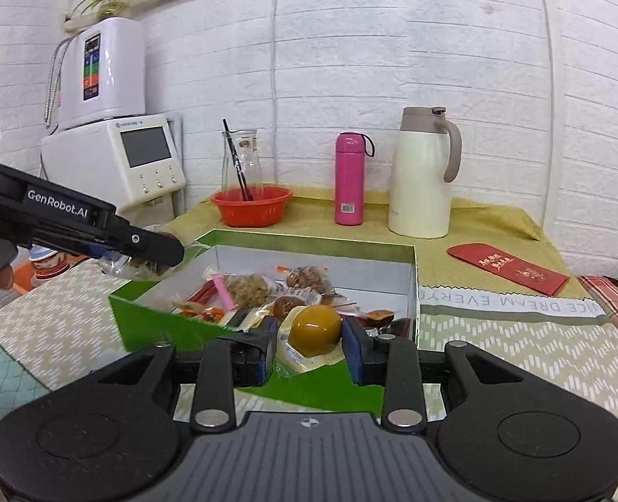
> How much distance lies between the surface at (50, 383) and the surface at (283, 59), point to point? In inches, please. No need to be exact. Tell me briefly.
Around 30 inches.
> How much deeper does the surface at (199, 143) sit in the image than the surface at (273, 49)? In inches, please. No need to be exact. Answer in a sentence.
The surface at (199, 143) is farther by 6 inches.
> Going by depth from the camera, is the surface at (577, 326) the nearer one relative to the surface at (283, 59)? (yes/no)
yes
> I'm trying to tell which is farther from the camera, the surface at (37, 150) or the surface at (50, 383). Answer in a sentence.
The farther one is the surface at (37, 150).
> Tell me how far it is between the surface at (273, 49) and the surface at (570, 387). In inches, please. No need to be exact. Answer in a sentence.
I get 33 inches.
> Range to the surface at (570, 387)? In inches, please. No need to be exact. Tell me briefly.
8 inches.
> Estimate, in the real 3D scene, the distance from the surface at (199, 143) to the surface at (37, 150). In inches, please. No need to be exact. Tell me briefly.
Straight line: 24 inches.
